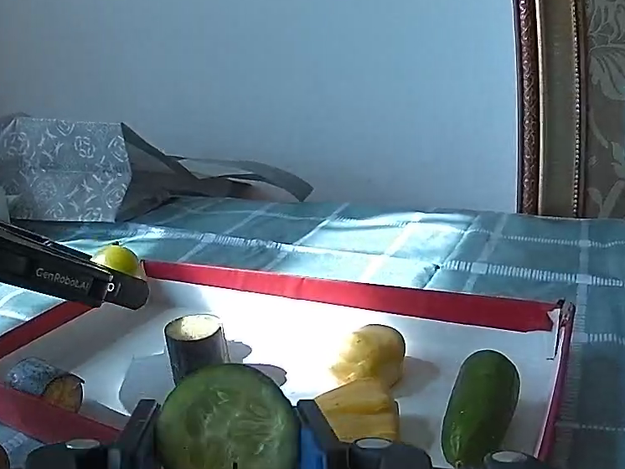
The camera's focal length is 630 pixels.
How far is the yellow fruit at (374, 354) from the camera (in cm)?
35.4
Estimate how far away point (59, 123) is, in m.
0.71
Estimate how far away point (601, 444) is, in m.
0.26
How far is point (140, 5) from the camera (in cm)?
95.3
